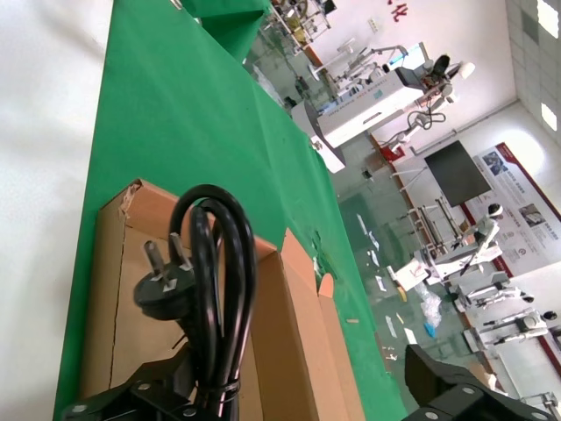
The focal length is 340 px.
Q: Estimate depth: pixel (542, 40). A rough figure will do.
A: 180 in
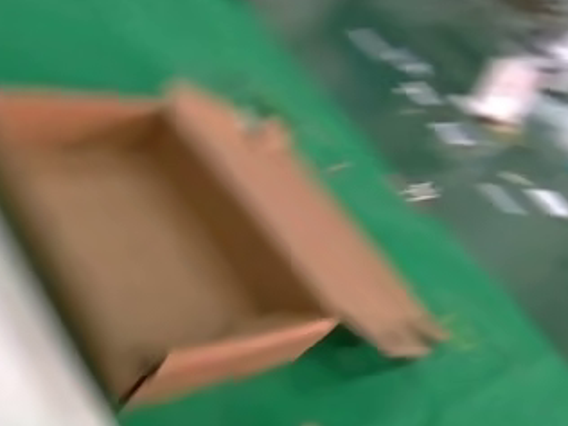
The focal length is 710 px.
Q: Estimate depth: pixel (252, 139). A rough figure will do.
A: 30 in
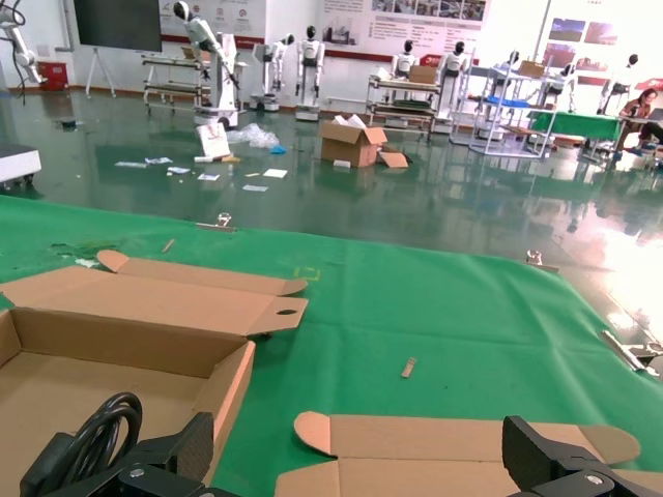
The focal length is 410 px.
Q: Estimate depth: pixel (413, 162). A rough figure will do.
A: 180 in
